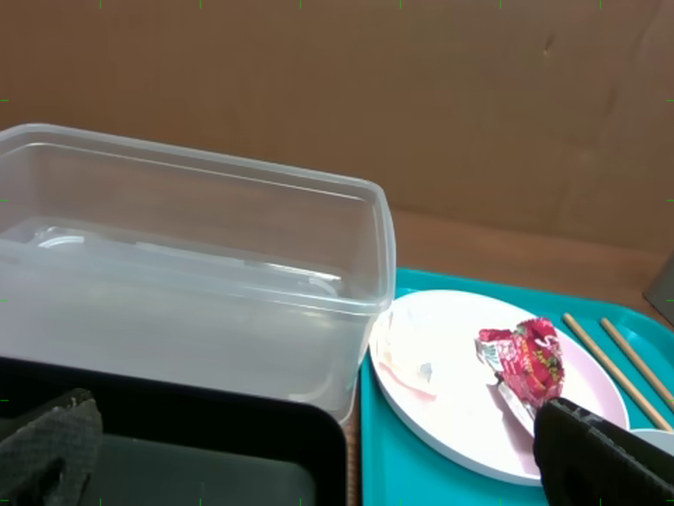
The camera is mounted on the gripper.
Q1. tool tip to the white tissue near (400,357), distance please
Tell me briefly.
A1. From the end effector fingertips to the white tissue near (400,357) it is 262 mm.

